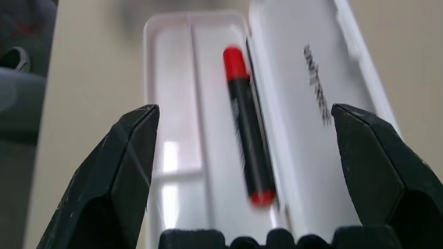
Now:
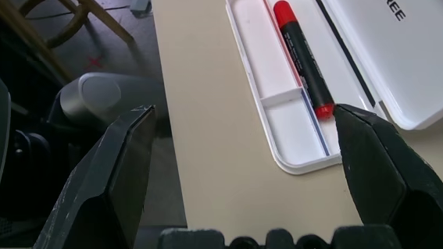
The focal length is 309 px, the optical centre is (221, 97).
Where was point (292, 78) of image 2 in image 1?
[198, 152]
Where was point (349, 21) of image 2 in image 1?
[276, 95]
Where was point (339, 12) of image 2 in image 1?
[268, 81]
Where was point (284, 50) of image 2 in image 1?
[196, 111]
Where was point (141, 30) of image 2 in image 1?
hidden
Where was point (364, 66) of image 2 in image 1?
[279, 156]
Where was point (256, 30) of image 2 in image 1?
[172, 77]
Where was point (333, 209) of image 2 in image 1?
out of view
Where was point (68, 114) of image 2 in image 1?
out of view
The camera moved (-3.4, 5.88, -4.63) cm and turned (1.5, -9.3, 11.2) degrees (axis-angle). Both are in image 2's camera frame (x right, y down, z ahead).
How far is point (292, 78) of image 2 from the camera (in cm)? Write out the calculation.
In image 1: (198, 152)
Lens distortion: small
Without the rotation = (198, 152) rotated by (-1.5, 9.3, -11.2) degrees = (260, 159)
Parallax in y = 159 - 78 = 81 px
Pixels from centre = 159 - 97 = 62 px
Depth = (focal length * move down - pixels from centre * move ahead) / parallax = (309 * 5.88 - 62 * (-4.63)) / 81 = (1816.92 - (-287.06)) / 81 = 2103.98 / 81 = 26.0 cm
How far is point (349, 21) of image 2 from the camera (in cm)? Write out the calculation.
In image 1: (276, 95)
Lens distortion: small
Without the rotation = (276, 95) rotated by (-1.5, 9.3, -11.2) degrees = (329, 87)
Parallax in y = 87 - 21 = 66 px
Pixels from centre = 87 - 97 = -10 px
Depth = (focal length * move down - pixels from centre * move ahead) / parallax = (309 * 5.88 - (-10) * (-4.63)) / 66 = (1816.92 - 46.3) / 66 = 1770.62 / 66 = 26.8 cm
